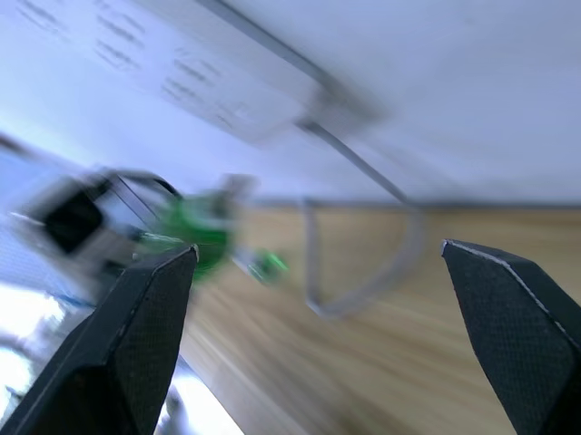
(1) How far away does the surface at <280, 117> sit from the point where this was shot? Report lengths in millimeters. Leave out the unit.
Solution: 237
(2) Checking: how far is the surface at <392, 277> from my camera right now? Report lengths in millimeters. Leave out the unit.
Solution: 332
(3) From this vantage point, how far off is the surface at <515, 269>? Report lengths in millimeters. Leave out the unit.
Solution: 75
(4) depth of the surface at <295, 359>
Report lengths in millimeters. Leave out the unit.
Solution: 391
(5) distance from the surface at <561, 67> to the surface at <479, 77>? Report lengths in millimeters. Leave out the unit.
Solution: 32
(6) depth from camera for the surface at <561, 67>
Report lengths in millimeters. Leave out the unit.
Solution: 147
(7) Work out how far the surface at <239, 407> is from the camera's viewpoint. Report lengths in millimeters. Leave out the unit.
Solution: 440
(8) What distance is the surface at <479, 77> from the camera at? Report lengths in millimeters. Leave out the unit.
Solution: 169
